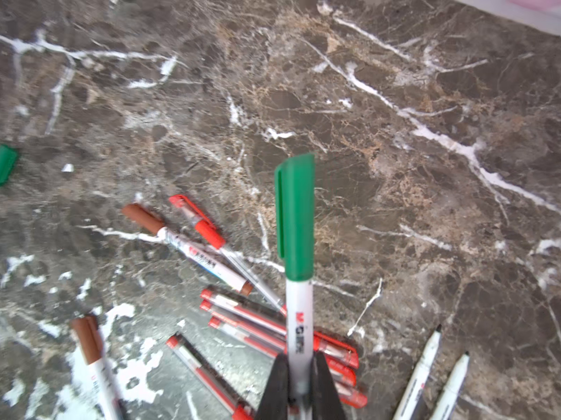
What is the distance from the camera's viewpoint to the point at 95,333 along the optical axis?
23.9 cm

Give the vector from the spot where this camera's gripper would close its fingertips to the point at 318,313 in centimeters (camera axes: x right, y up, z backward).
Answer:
(2.9, -3.7, -11.7)

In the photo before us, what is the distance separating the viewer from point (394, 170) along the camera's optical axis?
208 mm

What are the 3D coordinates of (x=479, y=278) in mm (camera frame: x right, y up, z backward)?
(172, -55, -191)

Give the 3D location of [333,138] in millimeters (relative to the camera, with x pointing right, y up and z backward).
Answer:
(50, 63, -219)

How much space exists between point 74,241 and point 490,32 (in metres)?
0.441

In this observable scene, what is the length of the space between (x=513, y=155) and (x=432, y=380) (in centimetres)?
19.6

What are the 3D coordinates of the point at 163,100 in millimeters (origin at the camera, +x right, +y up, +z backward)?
(-117, 104, -248)

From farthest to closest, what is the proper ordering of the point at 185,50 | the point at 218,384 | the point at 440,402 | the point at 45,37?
the point at 45,37 → the point at 185,50 → the point at 218,384 → the point at 440,402

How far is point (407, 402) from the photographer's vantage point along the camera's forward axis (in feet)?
0.610

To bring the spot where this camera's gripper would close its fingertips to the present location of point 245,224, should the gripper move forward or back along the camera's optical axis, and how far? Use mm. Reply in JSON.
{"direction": "forward", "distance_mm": 132}

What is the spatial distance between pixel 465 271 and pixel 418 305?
0.049 m

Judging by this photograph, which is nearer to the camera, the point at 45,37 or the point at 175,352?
the point at 175,352

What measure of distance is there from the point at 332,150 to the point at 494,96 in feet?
0.497

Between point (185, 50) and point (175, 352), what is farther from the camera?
point (185, 50)

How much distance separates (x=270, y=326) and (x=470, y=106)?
258 millimetres

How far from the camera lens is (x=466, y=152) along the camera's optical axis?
0.199 m

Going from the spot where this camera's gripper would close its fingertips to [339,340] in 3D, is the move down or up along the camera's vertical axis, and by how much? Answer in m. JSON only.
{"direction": "down", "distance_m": 0.058}

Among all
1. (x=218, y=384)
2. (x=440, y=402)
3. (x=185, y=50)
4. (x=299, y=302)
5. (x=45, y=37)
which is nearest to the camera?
(x=299, y=302)

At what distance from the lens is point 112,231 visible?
0.247 meters

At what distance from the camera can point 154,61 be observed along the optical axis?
0.253m

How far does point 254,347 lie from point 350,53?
0.269 m

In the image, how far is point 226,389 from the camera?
0.220 meters

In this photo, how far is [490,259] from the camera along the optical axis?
0.191 m

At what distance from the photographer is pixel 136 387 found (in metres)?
0.233

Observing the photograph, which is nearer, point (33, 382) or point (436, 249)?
point (436, 249)

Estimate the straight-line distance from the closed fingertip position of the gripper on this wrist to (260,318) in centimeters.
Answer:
12.7
